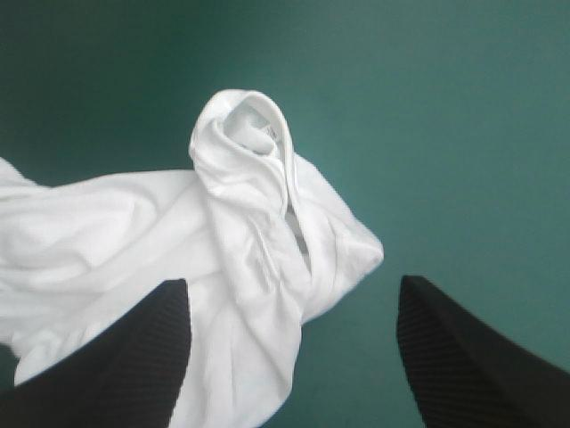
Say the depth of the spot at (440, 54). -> About 0.350 m
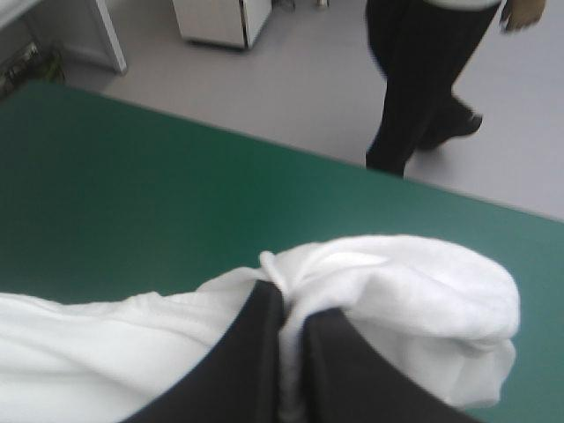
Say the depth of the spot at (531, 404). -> About 0.499 m
